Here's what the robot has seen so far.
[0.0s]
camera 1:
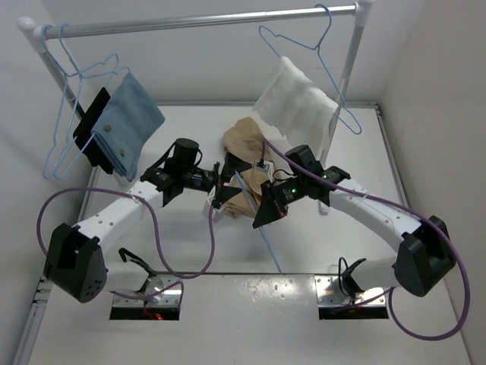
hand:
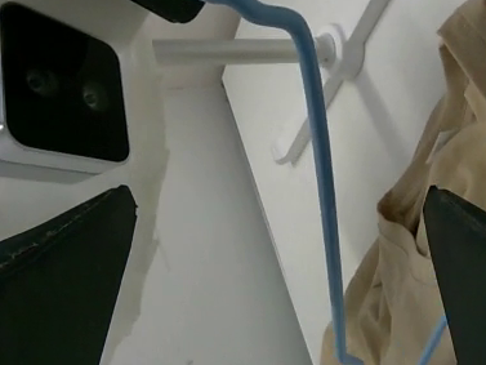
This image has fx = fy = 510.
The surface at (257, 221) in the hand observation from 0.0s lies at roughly 81 cm from the camera.
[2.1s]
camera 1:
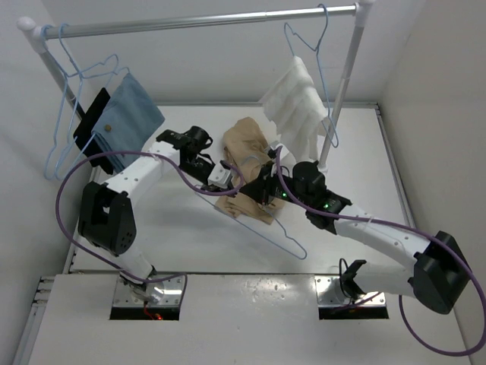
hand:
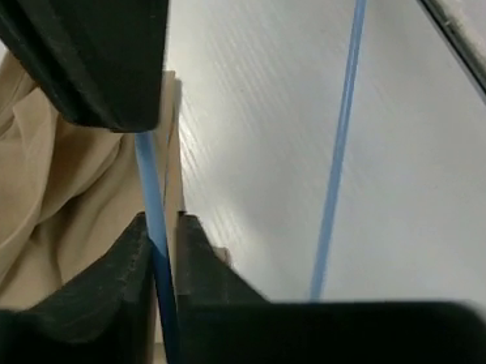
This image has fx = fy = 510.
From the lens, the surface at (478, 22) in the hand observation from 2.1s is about 33 cm away.
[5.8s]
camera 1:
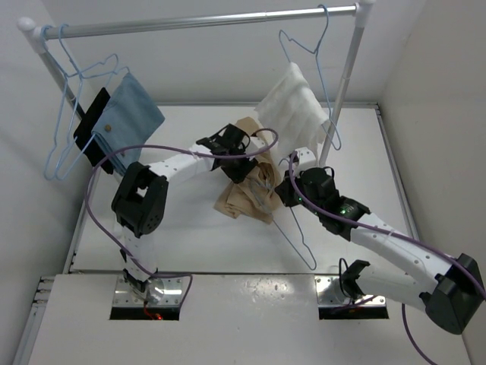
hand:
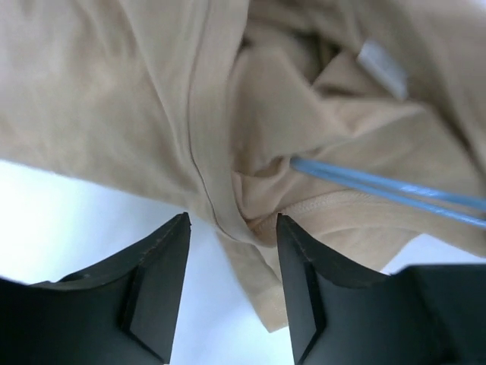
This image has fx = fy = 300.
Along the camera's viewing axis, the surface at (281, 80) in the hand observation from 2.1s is 33 cm out.
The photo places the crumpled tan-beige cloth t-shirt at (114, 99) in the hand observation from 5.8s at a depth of 18 cm.
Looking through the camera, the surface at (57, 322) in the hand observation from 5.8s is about 5 cm away.
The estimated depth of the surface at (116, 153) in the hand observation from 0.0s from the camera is 16 cm.
